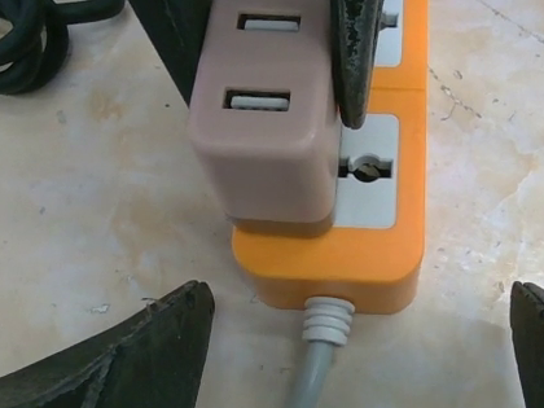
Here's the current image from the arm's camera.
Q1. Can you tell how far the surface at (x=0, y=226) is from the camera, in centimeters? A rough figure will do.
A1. Somewhere near 19 cm.

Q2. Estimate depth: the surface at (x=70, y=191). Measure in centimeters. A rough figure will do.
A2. Somewhere near 19 cm.

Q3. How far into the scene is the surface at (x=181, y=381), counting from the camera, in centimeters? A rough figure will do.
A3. Somewhere near 13 cm.

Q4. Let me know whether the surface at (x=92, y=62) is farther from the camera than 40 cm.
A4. no

